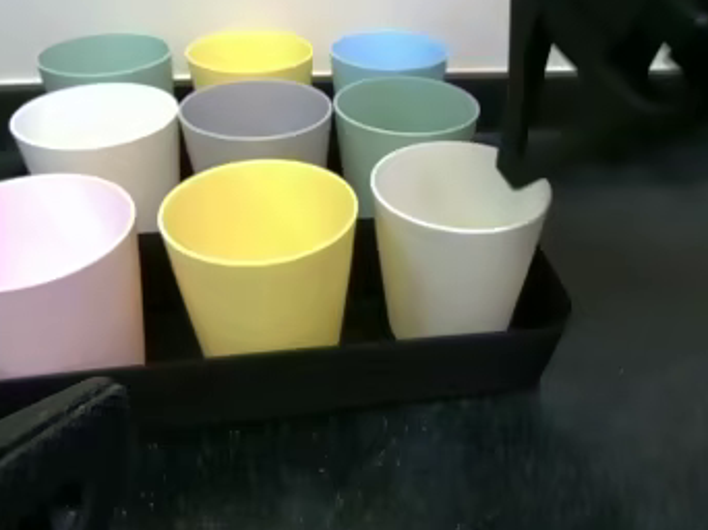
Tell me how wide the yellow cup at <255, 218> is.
63 millimeters.
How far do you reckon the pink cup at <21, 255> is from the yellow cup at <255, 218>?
94 millimeters.
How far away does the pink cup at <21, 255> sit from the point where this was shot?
272 millimeters.
